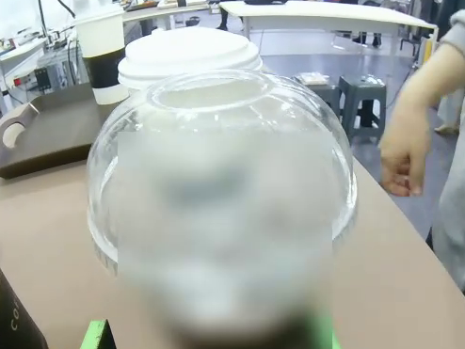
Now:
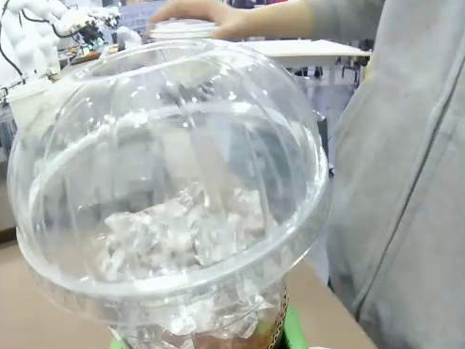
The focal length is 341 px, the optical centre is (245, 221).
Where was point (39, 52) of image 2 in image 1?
out of view
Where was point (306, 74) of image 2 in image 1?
[364, 41]
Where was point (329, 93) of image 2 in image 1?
[389, 63]
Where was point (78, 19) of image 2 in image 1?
out of view
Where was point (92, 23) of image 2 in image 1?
out of view
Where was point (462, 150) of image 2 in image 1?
out of view
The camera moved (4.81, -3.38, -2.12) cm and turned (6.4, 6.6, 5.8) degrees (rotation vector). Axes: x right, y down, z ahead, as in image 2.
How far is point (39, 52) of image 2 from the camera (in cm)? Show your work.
Match in image 1: out of view, so can't triangulate
Depth ~ 178.8 cm
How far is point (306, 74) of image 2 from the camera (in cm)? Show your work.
Match in image 1: (364, 41)
Lens distortion: too large to triangulate
Depth ~ 509.9 cm
